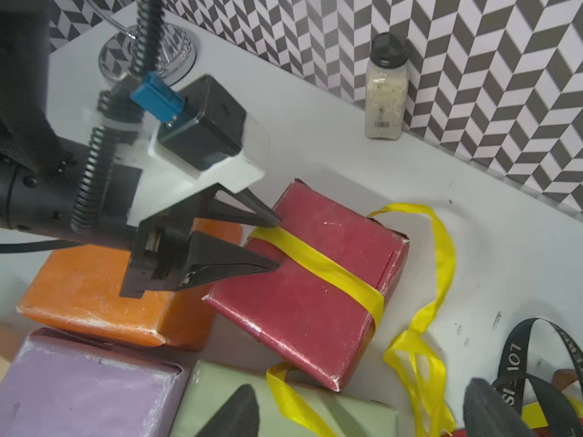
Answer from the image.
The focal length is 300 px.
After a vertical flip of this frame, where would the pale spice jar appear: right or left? right
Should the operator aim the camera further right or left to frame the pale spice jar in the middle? right
